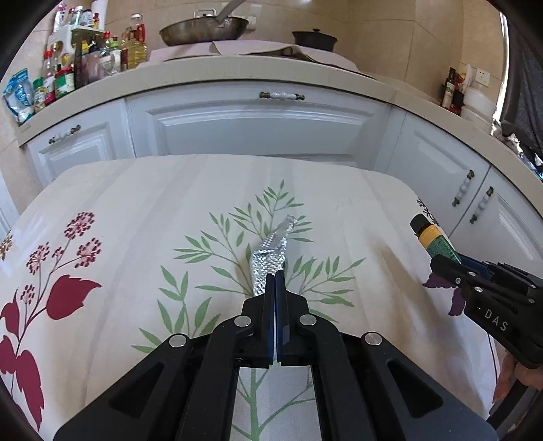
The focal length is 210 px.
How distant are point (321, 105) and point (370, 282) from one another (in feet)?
1.689

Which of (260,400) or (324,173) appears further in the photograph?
(324,173)

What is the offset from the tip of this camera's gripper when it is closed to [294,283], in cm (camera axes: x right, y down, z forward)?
(1.6, 1.0, 3.3)

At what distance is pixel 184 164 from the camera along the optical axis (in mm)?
294

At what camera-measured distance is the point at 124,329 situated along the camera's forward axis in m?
0.112

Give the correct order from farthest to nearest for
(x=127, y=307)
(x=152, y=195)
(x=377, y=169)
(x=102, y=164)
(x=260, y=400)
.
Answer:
(x=377, y=169)
(x=102, y=164)
(x=152, y=195)
(x=127, y=307)
(x=260, y=400)

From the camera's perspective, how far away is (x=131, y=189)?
23.8 cm

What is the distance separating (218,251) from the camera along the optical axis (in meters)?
0.179

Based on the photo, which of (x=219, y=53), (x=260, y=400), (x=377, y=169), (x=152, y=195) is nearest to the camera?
(x=260, y=400)

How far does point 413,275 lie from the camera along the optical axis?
0.576 feet

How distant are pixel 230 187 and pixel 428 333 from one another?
271 mm

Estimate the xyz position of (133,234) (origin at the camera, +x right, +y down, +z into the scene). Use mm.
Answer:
(-147, 7, 181)

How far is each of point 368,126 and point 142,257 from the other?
71.1 centimetres

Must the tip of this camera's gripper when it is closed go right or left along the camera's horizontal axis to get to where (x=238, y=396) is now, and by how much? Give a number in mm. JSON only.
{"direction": "left", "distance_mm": 22}

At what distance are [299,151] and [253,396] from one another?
1.973 feet

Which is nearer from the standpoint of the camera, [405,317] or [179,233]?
[405,317]

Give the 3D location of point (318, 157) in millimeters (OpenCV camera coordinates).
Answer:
(140, -224, 625)

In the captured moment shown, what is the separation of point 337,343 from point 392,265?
156 millimetres

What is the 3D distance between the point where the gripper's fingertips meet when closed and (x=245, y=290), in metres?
0.034

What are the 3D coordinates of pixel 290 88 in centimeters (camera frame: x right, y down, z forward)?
(4.0, -35.3, 44.0)

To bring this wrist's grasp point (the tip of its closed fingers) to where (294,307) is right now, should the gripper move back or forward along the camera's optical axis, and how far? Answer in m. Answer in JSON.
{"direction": "back", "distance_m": 0.044}

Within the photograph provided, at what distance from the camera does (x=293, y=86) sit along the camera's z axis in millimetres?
437

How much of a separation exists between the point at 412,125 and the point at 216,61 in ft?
1.962

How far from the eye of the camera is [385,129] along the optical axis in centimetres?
60.9

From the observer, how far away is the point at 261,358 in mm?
62

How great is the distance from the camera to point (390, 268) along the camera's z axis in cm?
18.1

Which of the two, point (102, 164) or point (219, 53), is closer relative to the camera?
point (102, 164)
